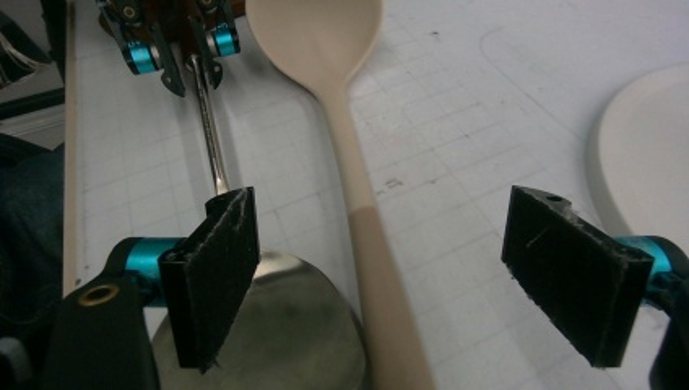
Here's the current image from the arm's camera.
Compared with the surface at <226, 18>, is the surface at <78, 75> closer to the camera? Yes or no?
No.
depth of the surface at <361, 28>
The depth of the surface at <361, 28> is 23.1 cm.
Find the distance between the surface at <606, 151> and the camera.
The depth at the surface at <606, 151> is 18.2 cm.
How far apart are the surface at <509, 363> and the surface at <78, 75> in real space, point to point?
The distance separating the surface at <509, 363> and the surface at <78, 75> is roughly 32.9 cm.
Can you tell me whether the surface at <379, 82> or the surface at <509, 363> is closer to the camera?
From the camera's viewpoint, the closer of the surface at <379, 82> and the surface at <509, 363> is the surface at <509, 363>.
